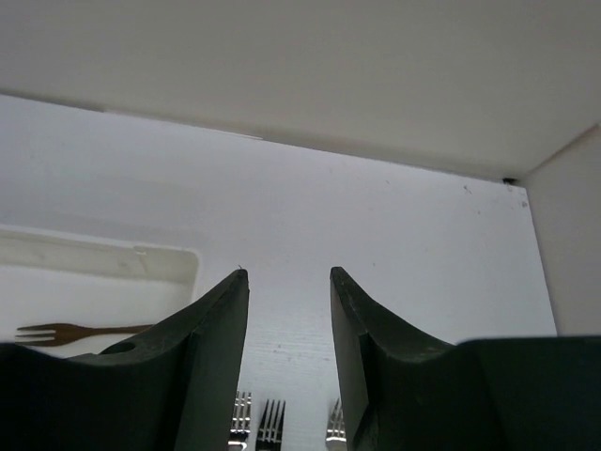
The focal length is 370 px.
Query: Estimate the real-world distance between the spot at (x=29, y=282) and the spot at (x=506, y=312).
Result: Estimated: 58.8 centimeters.
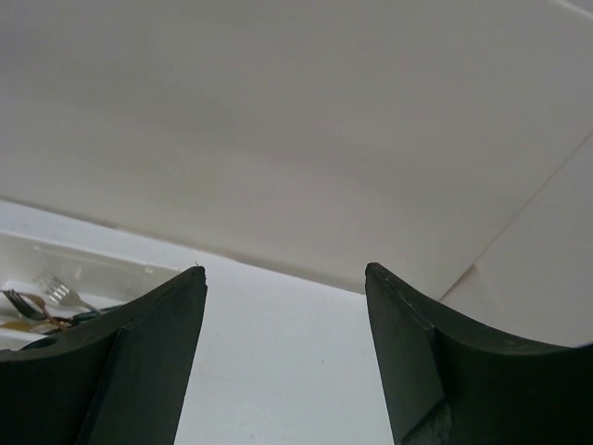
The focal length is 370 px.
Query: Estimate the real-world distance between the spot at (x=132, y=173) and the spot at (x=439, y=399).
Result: Estimated: 60.5 centimeters.
